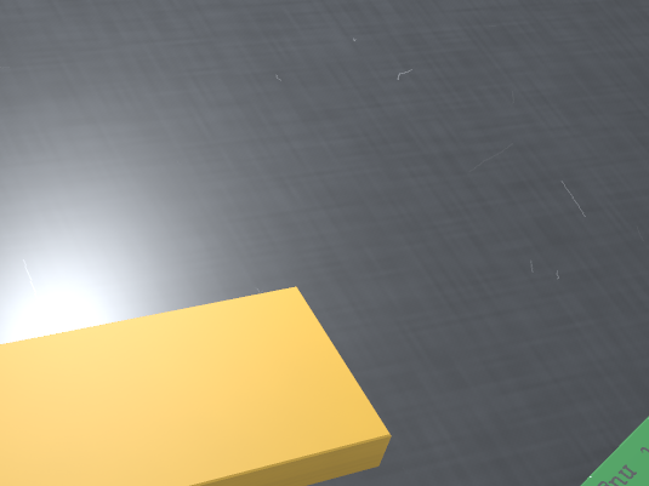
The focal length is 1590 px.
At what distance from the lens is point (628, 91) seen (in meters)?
1.027

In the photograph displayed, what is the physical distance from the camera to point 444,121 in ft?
3.128

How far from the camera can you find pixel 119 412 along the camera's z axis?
69.7 cm

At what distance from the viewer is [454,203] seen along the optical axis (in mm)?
899

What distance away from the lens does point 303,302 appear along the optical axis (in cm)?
77.6

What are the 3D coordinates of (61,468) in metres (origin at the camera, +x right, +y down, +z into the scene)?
(-0.110, 0.095, 0.668)

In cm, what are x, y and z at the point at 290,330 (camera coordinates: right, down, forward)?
(-1.6, 4.2, 76.0)

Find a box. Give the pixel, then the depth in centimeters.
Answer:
(114, 432), 68.9 centimeters

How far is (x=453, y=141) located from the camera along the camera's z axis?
0.941m

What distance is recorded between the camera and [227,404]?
0.716 meters

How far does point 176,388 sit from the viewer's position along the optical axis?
715 mm
